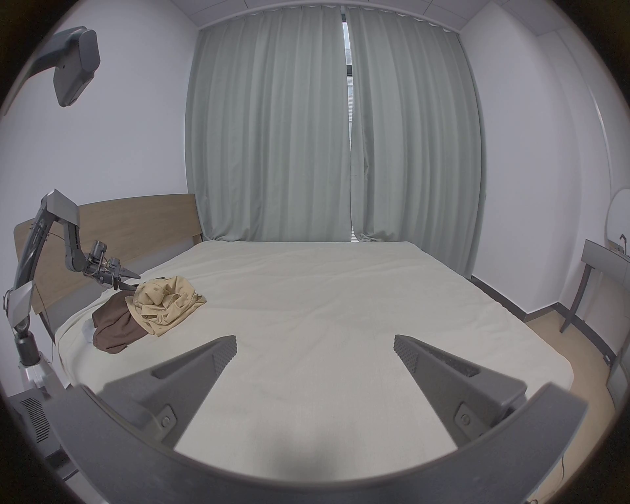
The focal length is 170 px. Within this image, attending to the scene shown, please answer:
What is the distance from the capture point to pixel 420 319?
482 mm

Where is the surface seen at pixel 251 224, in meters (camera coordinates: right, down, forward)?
(-0.569, -0.249, 1.467)

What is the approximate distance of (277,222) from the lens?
4.834 feet

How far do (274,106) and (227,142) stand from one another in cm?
50.2

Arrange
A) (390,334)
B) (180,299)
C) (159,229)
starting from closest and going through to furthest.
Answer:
(390,334) → (180,299) → (159,229)

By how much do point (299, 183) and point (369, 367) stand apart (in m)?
1.32

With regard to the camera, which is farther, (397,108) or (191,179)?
(191,179)

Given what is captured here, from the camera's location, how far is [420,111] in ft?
3.37

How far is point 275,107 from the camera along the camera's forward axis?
1.12 metres

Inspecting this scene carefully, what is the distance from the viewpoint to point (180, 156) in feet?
3.94

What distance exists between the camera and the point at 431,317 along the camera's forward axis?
0.48 meters

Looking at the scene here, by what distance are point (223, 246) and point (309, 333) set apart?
1.19m

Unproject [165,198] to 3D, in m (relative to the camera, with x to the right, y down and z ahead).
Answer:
(-1.169, -0.423, 1.033)

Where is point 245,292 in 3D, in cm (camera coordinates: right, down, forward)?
(-29.2, 16.6, 67.7)

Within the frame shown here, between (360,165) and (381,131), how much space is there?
33.1 centimetres

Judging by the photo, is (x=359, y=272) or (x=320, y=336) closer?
(x=320, y=336)

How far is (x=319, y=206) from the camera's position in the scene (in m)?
1.40

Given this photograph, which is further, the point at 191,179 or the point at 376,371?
the point at 191,179

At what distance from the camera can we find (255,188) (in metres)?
1.39

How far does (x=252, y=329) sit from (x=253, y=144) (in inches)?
54.90

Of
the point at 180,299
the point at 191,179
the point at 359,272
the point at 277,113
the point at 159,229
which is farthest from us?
the point at 191,179

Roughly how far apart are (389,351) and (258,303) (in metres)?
0.47

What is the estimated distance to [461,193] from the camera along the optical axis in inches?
47.13
